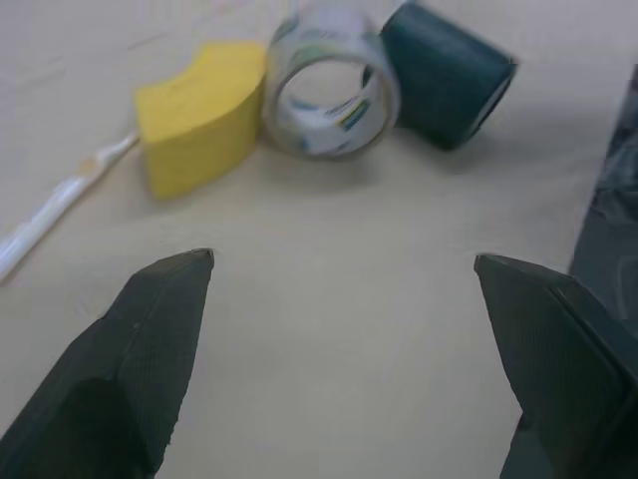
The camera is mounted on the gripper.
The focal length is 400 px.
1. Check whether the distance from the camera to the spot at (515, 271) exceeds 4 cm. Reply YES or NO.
YES
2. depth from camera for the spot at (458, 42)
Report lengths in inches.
11 in
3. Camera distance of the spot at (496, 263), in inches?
4 in
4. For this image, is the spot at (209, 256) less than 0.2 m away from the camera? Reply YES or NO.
YES
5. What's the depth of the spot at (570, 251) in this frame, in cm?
28 cm
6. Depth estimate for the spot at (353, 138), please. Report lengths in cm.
27 cm
